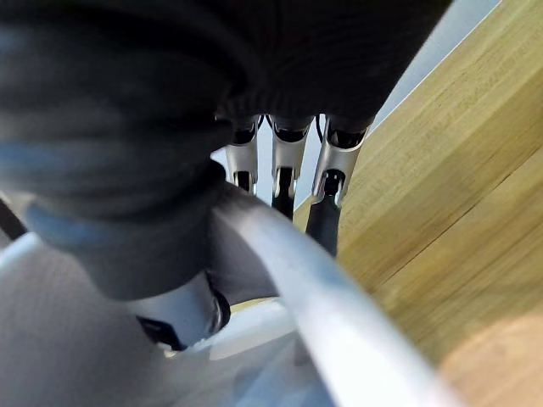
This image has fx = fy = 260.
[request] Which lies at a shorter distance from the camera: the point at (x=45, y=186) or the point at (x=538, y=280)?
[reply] point at (x=45, y=186)
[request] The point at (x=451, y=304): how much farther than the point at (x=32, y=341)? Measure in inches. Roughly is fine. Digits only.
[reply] 3
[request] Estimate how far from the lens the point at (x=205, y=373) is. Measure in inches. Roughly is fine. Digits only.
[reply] 4
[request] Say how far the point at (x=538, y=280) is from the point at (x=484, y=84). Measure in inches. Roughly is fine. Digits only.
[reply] 5
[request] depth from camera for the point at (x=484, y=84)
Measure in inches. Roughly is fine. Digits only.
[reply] 6
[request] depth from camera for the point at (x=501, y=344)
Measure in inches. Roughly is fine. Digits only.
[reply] 5
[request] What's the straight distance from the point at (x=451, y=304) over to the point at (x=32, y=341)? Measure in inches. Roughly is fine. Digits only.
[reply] 7
